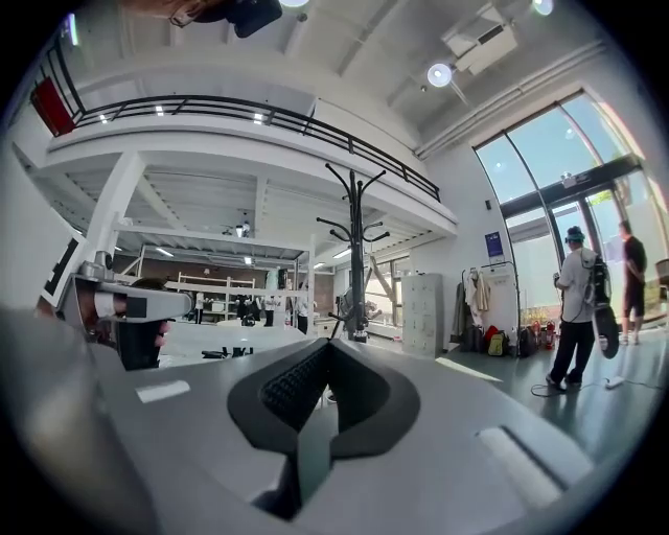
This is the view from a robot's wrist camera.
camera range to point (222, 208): 241.2 cm.
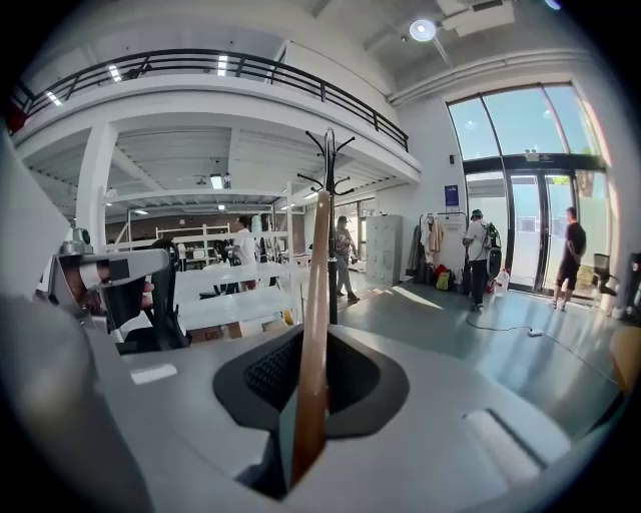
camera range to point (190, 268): 466.0 cm.
